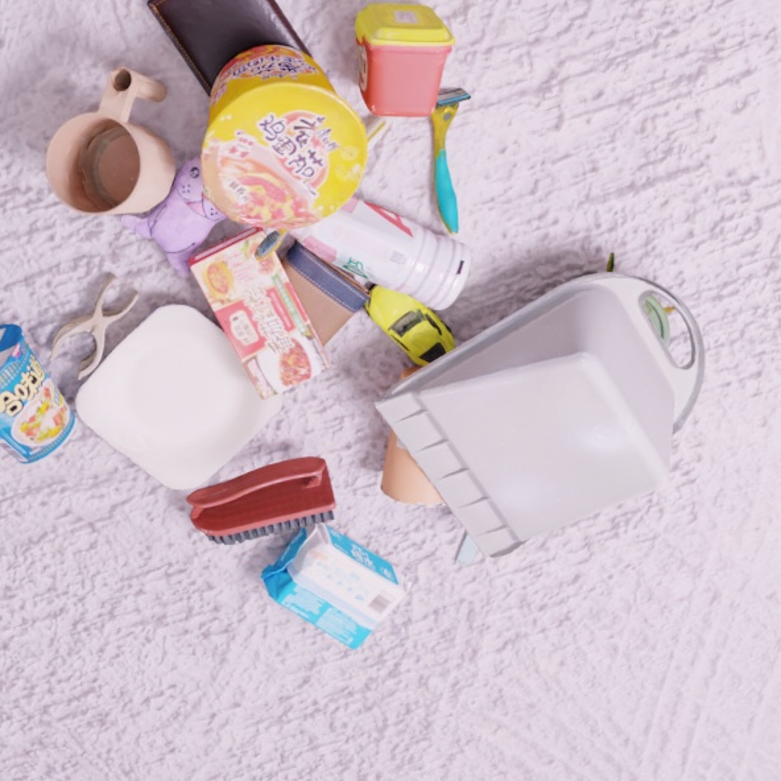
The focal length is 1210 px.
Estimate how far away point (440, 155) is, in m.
1.089
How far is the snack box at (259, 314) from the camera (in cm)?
111.6
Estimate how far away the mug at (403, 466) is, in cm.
118.8
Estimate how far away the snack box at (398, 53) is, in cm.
103.5
